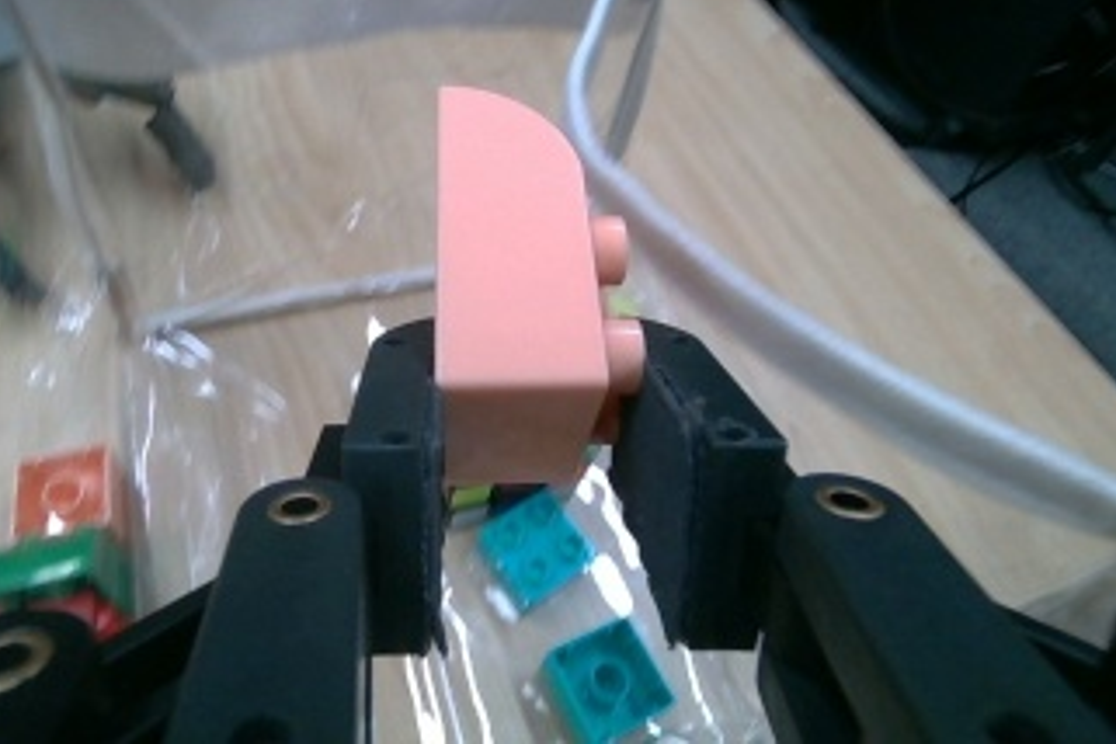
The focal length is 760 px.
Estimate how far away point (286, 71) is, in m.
0.438
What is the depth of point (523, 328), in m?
0.087
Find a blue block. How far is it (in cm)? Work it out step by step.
Position in the image: (610, 690)
Opposite edges: (556, 708), (653, 659)
Apparent size = √((653 - 556)² + (708 - 659)²) = 109 px
True size ≈ 3.4 cm
Distance from the camera = focal length · true size / apparent size = 760 · 3.4 / 109 = 23.7 cm
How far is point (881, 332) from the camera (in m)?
0.375
